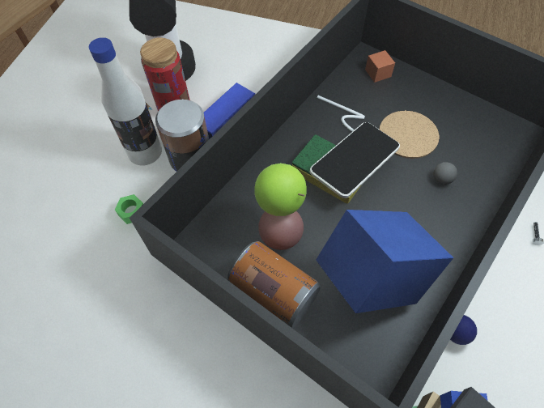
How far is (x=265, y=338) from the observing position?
601 mm

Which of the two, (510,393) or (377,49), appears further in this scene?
(377,49)

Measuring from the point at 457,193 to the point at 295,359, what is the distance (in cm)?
38.1

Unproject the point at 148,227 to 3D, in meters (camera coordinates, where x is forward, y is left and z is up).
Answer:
(0.583, 0.158, -0.031)

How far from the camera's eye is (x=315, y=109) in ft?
2.728

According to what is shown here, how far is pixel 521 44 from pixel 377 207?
177.1cm

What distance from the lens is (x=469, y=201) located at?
2.405 feet

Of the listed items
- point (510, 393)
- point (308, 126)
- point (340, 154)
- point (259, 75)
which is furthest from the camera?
point (259, 75)

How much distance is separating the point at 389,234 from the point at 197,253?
29.1cm

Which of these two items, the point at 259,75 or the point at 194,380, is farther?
the point at 259,75

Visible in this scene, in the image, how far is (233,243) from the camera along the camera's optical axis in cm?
70.0

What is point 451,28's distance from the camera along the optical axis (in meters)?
0.778

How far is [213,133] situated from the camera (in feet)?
2.521

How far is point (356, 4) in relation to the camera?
801 millimetres

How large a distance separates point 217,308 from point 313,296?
0.466 feet

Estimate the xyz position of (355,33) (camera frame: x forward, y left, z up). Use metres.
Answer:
(0.873, -0.160, 0.326)

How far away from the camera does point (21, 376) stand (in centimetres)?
60.7
